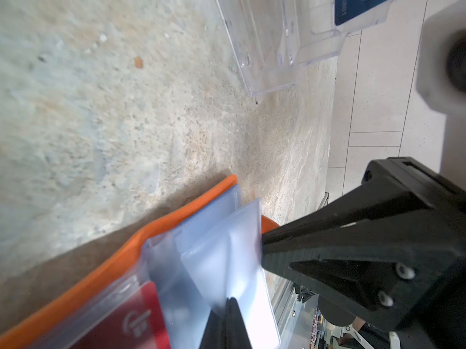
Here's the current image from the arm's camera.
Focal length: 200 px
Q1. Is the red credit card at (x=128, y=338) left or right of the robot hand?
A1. left

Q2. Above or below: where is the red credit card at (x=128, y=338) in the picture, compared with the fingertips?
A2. below

